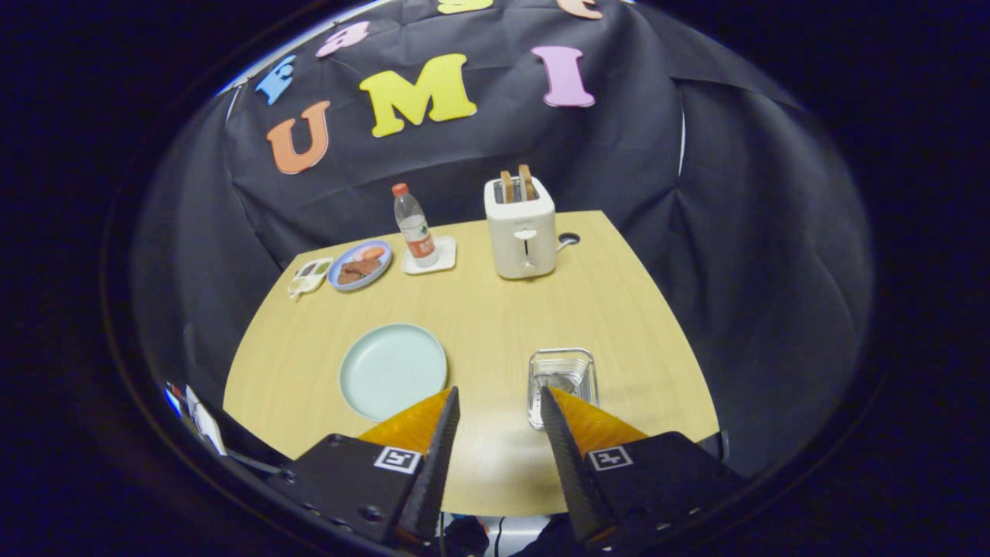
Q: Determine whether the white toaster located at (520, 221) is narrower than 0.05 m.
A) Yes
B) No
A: B
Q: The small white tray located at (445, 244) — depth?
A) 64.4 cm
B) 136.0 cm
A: A
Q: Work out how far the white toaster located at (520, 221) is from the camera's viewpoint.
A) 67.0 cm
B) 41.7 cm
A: B
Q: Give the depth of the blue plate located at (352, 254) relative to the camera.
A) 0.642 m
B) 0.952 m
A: A
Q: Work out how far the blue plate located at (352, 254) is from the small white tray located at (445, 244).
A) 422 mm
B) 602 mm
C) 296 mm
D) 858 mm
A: C
